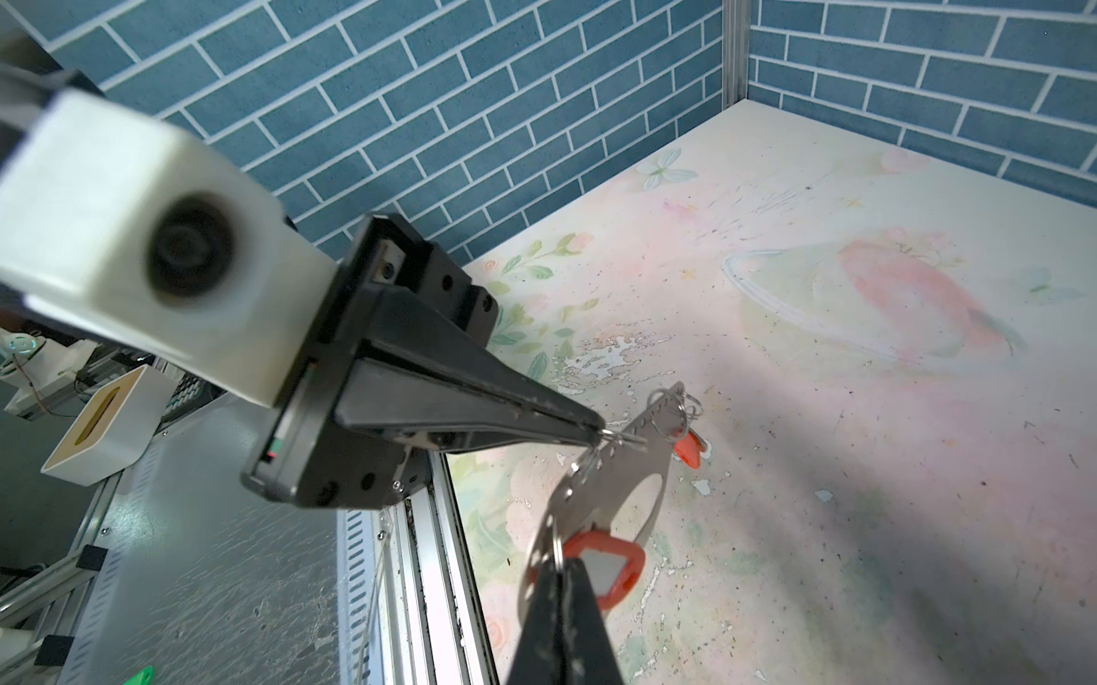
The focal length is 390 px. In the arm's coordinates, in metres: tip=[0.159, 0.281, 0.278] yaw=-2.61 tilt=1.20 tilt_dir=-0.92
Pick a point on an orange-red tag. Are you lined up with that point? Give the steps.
Orange-red tag: pixel (619, 560)
Spot straight below the gripper: (662, 669)
Error right in the image ≈ 0.012 m, ignoring height (the point only appears left of the landing spot because of the viewpoint)
Error up in the image ≈ 0.010 m
Image right, in the arm's axes = (cos(yaw), sin(yaw)) = (cos(-2.61), sin(-2.61)) = (-0.862, -0.507)
Image up, in the arm's axes = (-sin(yaw), cos(yaw)) = (0.507, -0.862)
Move = error right × image right + error up × image up = 0.012 × (-0.862, -0.507) + 0.010 × (0.507, -0.862) = (-0.005, -0.015) m
Target = tip + move = (0.159, 0.281) + (-0.005, -0.015) = (0.154, 0.266) m
Length of the move = √((-0.005)² + (-0.015)²) = 0.016 m
Lined up (within 0.02 m)? 0.016 < 0.02, so yes
